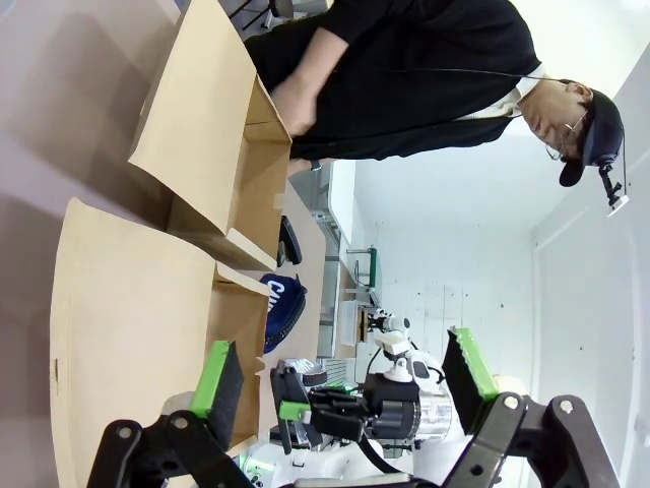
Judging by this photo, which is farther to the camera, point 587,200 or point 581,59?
point 587,200

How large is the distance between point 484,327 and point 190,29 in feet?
11.636

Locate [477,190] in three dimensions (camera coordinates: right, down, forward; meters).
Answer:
(1.395, -0.535, 3.140)

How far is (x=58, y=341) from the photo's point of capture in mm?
184

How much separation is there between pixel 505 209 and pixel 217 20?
351.7 centimetres

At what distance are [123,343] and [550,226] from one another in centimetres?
371.7

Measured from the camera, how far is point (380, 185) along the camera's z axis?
3.341 metres

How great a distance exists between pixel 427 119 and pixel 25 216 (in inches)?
27.58

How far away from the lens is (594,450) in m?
0.065

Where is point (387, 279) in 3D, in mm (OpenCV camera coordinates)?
(630, 299, 3667)

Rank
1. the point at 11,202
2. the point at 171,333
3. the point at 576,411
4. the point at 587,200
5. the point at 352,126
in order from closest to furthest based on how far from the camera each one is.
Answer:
the point at 576,411 < the point at 11,202 < the point at 171,333 < the point at 352,126 < the point at 587,200

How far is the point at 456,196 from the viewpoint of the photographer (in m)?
3.279

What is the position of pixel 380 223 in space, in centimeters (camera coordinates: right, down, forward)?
(58.9, -27.7, 387.6)

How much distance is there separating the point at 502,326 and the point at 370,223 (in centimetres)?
174.1

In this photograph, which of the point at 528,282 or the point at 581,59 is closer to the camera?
the point at 581,59

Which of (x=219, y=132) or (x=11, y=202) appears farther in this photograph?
(x=219, y=132)

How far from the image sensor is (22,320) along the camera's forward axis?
223 millimetres

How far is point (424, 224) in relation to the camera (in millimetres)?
3757

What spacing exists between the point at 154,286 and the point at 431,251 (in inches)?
141.51

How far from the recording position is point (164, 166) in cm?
26.2

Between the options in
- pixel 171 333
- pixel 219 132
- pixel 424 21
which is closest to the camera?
pixel 171 333

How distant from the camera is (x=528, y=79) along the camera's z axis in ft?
2.002

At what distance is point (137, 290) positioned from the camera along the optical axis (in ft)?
0.862
